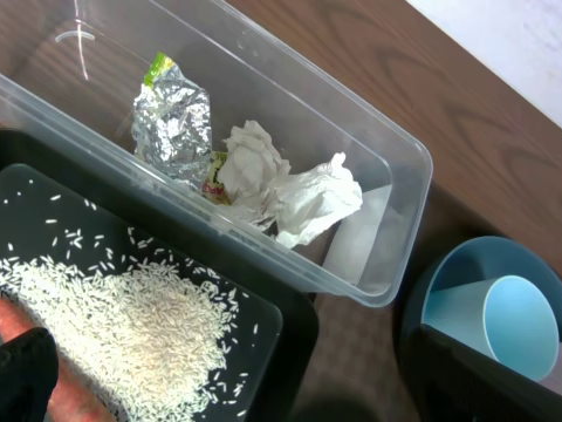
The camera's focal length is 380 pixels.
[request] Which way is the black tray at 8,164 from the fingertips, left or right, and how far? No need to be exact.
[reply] left: 6 inches
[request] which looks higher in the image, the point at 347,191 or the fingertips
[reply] the point at 347,191
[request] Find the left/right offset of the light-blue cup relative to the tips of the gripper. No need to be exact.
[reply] right: 7 inches
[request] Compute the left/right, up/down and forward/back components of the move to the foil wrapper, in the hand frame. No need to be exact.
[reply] left: 2 inches / up: 1 inch / forward: 9 inches
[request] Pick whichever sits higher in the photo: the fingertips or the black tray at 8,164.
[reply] the black tray at 8,164
